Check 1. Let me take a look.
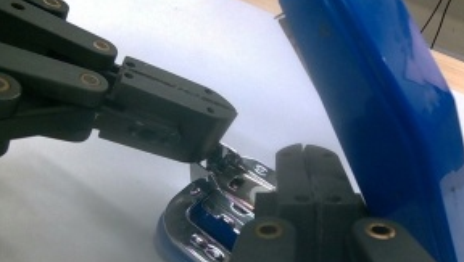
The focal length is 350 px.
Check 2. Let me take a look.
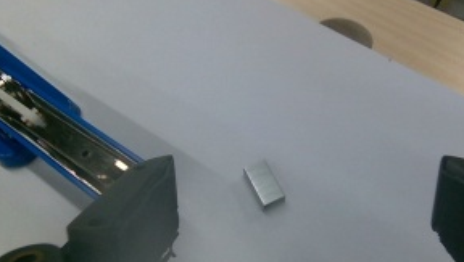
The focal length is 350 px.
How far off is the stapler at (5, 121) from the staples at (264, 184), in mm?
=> About 128mm.
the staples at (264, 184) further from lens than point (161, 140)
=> No.
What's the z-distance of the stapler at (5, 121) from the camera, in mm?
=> About 180mm.
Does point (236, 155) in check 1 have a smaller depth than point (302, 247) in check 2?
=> Yes.
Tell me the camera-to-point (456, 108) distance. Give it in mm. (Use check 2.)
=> About 202mm.
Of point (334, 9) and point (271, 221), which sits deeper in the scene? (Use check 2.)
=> Point (334, 9).
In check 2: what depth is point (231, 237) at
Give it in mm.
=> About 171mm.
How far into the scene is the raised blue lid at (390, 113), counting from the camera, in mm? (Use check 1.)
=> About 68mm.
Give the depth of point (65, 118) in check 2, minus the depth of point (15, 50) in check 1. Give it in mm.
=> 81mm.
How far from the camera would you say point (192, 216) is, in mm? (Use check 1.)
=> About 136mm.
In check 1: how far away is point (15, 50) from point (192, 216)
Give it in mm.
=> About 77mm.
